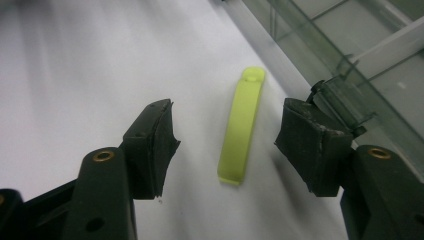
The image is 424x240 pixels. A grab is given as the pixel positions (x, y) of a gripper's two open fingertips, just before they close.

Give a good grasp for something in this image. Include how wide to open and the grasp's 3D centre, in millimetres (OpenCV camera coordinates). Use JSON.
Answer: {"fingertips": [[212, 116], [277, 127]], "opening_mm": 36, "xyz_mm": [18, 0, 120]}

